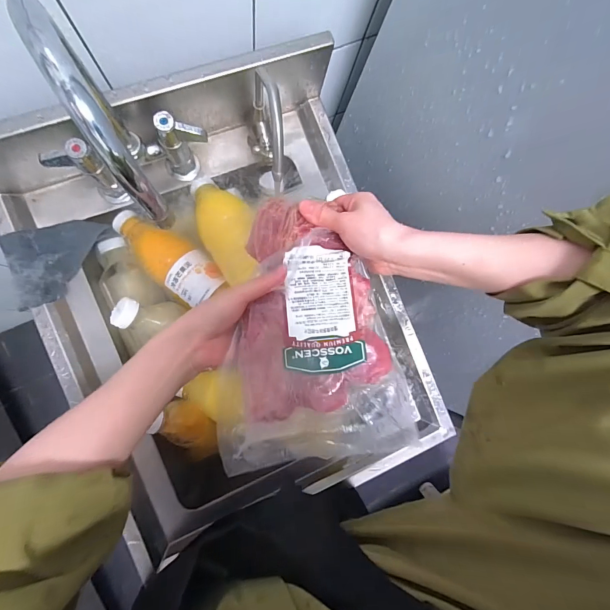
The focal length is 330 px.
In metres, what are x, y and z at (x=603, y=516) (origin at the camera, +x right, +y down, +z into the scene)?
(0.156, 0.110, 0.171)

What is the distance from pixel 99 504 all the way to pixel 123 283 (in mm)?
351

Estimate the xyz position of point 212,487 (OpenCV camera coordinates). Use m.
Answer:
(-0.147, 0.291, 0.523)

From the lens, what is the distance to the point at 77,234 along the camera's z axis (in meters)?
0.471

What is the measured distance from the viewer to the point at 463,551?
207 millimetres

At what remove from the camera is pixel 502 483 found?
22.1 centimetres

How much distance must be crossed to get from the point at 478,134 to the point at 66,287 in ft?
1.883

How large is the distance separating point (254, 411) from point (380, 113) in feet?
1.624

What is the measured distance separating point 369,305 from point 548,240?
0.151 metres

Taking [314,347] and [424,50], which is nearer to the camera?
[314,347]

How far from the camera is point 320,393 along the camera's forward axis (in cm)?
31.0

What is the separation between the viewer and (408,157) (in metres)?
0.518

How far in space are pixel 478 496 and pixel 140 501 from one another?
0.445m

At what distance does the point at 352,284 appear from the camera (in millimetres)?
328

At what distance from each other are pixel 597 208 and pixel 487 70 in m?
0.206

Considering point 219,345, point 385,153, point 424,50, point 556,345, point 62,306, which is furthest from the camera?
point 385,153

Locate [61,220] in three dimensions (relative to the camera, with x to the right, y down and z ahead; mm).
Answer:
(-349, -120, 469)

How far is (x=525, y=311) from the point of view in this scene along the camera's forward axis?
0.884ft

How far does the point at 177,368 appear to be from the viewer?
0.922 ft

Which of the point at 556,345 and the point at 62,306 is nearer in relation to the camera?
the point at 556,345

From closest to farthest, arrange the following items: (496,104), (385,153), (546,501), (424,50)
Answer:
1. (546,501)
2. (496,104)
3. (424,50)
4. (385,153)

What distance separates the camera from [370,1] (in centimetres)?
48.6

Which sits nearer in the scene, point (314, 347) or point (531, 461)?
point (531, 461)
